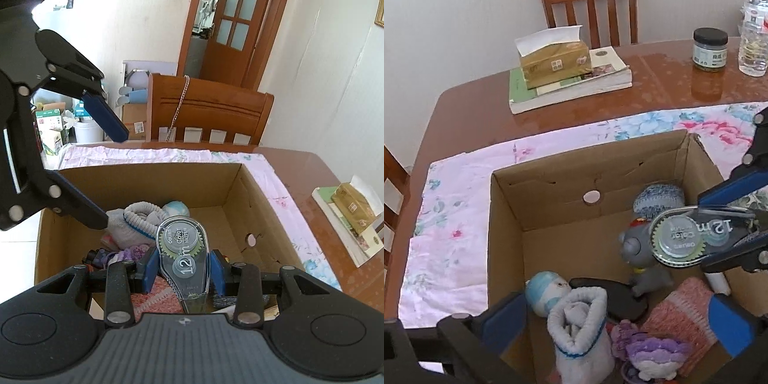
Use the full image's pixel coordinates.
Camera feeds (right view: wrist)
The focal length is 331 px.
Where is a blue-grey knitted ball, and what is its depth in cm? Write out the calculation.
Pixel: (659, 197)
Endpoints: (632, 210), (681, 189)
Size in pixels = √((681 - 632)² + (210 - 189)²) = 53 px
Actual size ≈ 6.3 cm
Distance from the camera = focal length · actual size / size in pixels = 331 · 6.3 / 53 = 39.3 cm
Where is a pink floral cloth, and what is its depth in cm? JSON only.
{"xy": [443, 241], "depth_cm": 40.3}
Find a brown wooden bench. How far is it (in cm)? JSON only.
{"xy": [666, 72], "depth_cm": 62.1}
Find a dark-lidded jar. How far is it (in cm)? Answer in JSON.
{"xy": [710, 50], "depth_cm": 57.6}
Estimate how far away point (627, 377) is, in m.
0.27
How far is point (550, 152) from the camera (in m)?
0.49
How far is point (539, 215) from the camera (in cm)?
38.4
